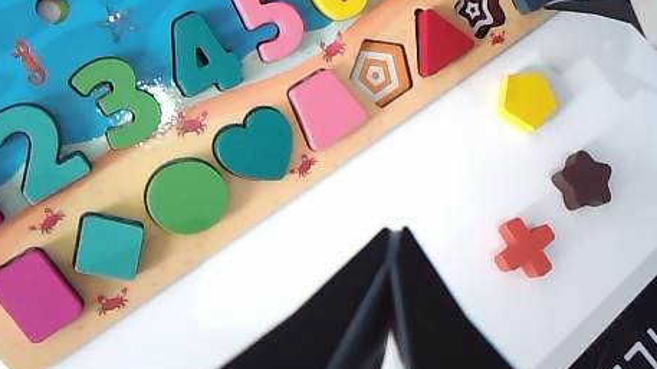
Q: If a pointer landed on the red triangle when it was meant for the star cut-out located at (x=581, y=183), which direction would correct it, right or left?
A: right
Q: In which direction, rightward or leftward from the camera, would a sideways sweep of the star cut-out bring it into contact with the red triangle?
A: leftward
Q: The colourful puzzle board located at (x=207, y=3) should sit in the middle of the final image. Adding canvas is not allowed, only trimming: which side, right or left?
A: right
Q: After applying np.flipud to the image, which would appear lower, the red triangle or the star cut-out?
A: the red triangle
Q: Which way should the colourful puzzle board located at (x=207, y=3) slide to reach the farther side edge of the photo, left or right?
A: right
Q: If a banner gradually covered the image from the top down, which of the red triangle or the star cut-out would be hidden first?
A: the red triangle
